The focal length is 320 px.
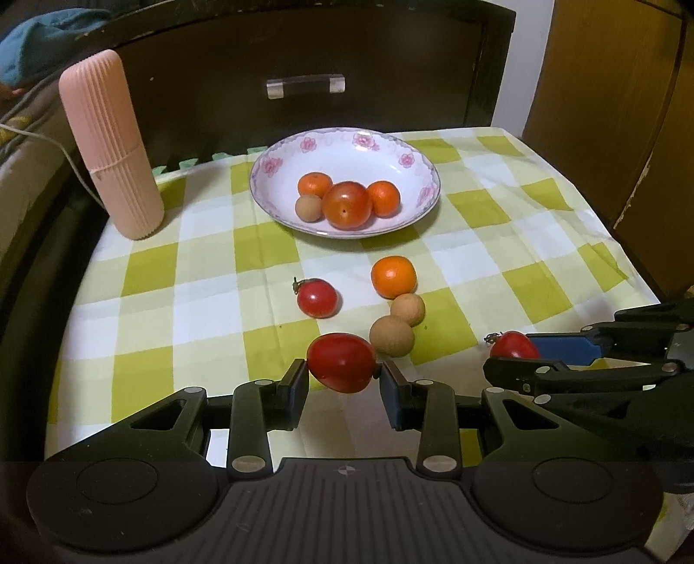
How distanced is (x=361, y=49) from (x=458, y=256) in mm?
268

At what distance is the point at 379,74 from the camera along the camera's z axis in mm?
334

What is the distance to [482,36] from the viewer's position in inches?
11.64

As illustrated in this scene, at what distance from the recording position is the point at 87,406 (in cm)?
17.7

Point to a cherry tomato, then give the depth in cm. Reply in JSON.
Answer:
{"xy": [317, 297], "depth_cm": 22.8}

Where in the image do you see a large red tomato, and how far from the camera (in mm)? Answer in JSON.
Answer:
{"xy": [342, 362], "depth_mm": 145}

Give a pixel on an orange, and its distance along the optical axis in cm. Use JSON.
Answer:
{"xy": [394, 276], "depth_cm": 23.5}

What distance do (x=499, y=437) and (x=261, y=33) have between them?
1.311 ft

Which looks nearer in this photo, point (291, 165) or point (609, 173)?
point (291, 165)

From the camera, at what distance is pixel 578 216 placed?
321mm

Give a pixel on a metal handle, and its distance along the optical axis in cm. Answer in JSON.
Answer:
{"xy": [306, 87], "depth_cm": 31.7}

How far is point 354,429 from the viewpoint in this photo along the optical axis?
192 millimetres

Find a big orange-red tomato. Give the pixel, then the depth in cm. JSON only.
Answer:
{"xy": [347, 204], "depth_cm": 25.8}

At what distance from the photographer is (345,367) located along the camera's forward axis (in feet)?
0.48

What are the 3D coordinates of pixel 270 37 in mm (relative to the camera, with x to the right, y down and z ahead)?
(-84, -284, 271)

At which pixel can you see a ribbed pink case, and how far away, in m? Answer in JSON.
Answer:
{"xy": [110, 143], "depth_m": 0.193}

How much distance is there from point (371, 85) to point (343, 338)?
34.1 cm

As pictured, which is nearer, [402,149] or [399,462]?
[399,462]

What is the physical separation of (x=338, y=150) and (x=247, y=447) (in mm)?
349

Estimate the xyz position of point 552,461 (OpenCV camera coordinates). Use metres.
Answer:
(0.045, 0.037, 0.053)

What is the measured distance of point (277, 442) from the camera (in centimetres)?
18.4

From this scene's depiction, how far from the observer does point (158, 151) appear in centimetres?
34.4

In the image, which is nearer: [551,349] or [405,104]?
[551,349]
